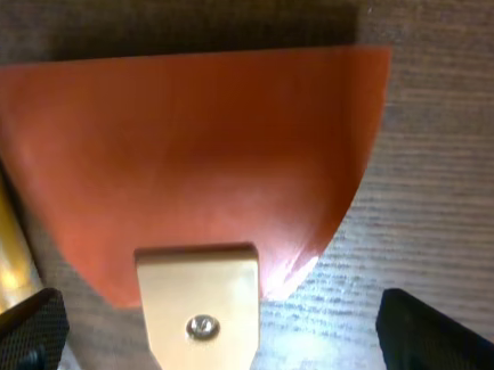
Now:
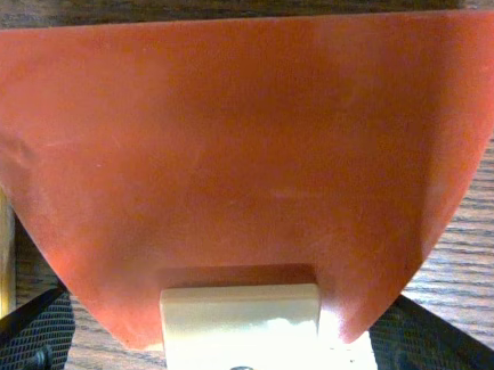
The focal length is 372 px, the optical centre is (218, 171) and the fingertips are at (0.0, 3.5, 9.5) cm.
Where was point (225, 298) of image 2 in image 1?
[187, 262]
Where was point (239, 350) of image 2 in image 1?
[200, 302]
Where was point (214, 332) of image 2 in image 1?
[180, 288]
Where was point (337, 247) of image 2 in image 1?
[269, 221]
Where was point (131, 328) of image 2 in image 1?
[116, 288]
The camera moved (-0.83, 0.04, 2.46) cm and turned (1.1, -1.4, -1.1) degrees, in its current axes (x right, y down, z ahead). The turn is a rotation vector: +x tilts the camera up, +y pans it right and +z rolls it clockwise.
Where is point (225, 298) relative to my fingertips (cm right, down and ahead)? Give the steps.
Match in image 1: (187, 262)
Lens distortion: small
With the camera's turn undone = (187, 262) rotated by (-1.1, 1.4, 1.1) degrees = (194, 269)
Shift in x = 194 - 225 = -31 px
Pixels from centre = 194 - 218 = -24 px
Depth = (focal length * move right - pixels from centre * move ahead) / shift = (372 * (-0.83) - (-24) * 2.46) / (-31) = (-308.76 - (-59.04)) / (-31) = -249.72 / (-31) = 8.1 cm
Right of the camera = (x - centre x) * depth / focal length = (225 - 218) * 8.1 / 372 = 0.2 cm
Down from the camera = (y - centre y) * depth / focal length = (298 - 171) * 8.1 / 372 = 2.8 cm
From the fingertips = (right, down, depth) - fingertips = (0.2, 2.8, 8.1) - (0.0, 3.5, 9.5) = (0.2, -0.7, -1.4) cm
Is that point where the fingertips would close? maybe
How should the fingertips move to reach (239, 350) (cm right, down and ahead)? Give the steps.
Match in image 1: (200, 302)
Lens distortion: small
With the camera's turn undone = (200, 302) rotated by (-1.1, 1.4, 1.1) degrees = (206, 310)
Shift in y = 310 - 350 = -40 px
Pixels from centre = 310 - 171 = 139 px
Depth = (focal length * move down - pixels from centre * move ahead) / shift = (372 * 0.04 - 139 * 2.46) / (-40) = (14.88 - 341.94) / (-40) = -327.06 / (-40) = 8.2 cm
Right of the camera = (x - centre x) * depth / focal length = (239 - 218) * 8.2 / 372 = 0.5 cm
Down from the camera = (y - centre y) * depth / focal length = (350 - 171) * 8.2 / 372 = 3.9 cm
From the fingertips = (right, down, depth) - fingertips = (0.5, 3.9, 8.2) - (0.0, 3.5, 9.5) = (0.5, 0.4, -1.3) cm
Is that point where the fingertips would close? yes
